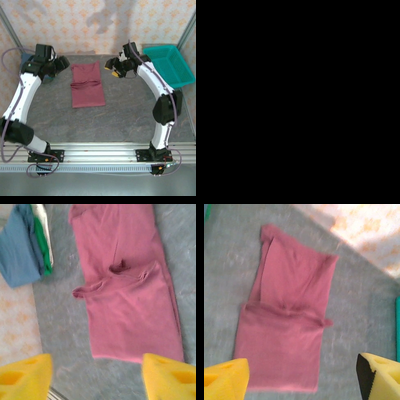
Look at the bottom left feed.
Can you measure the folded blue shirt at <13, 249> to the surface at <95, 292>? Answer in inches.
13.3in
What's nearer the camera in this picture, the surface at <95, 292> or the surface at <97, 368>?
The surface at <95, 292>
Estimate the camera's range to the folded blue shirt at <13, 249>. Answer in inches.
19.4in
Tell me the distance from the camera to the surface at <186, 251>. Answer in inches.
9.4in
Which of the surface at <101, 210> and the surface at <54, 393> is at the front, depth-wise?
The surface at <101, 210>
